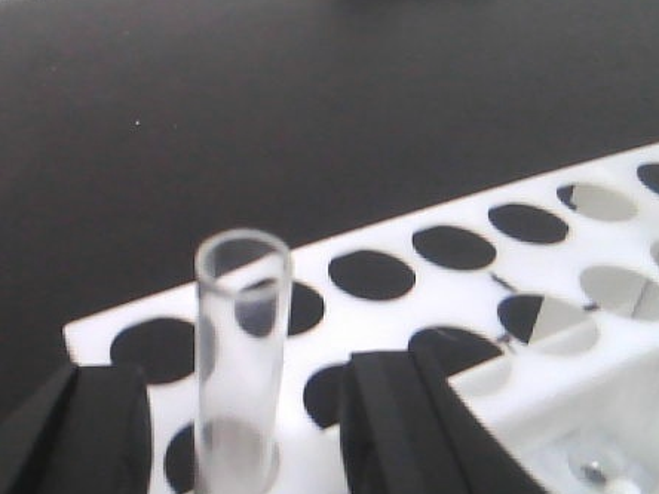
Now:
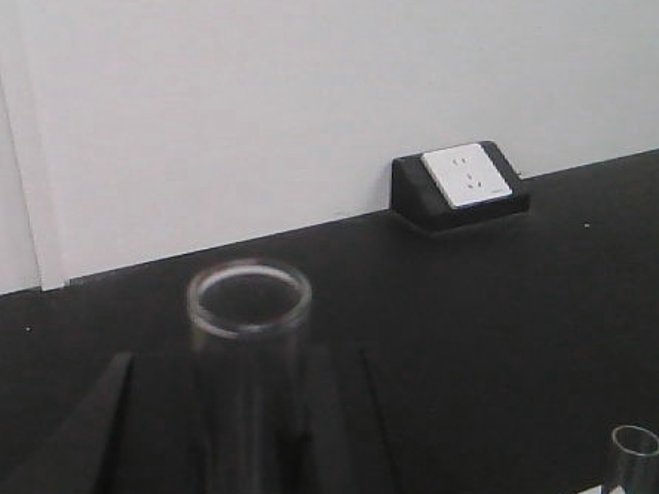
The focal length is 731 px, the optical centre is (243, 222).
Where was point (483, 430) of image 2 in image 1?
[457, 155]
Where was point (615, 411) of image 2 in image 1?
[615, 139]
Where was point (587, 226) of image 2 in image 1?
out of view
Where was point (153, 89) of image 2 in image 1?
out of view
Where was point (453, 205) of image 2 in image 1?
out of view
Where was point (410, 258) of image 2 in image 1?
[364, 0]
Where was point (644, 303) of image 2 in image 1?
[639, 43]
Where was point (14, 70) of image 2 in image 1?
out of view
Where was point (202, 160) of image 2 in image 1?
out of view
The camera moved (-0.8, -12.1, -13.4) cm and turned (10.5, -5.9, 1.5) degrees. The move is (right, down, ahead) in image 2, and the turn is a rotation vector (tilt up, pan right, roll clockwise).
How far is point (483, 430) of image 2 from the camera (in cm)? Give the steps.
Match in image 1: (457, 155)
Lens distortion: small
With the camera's turn undone = (457, 155) rotated by (-10.5, 5.9, -1.5) degrees = (541, 283)
Parallax in y = 283 - 430 = -147 px
Pixels from centre = 283 - 222 = 61 px
Depth = (focal length * move down - pixels from centre * move ahead) / parallax = (731 * (-12.1) - 61 * (-13.4)) / (-147) = (-8845.1 - (-817.4)) / (-147) = -8027.7 / (-147) = 54.6 cm
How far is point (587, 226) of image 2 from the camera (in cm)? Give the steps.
Match in image 1: out of view, so can't triangulate
Depth ≈ 85.9 cm
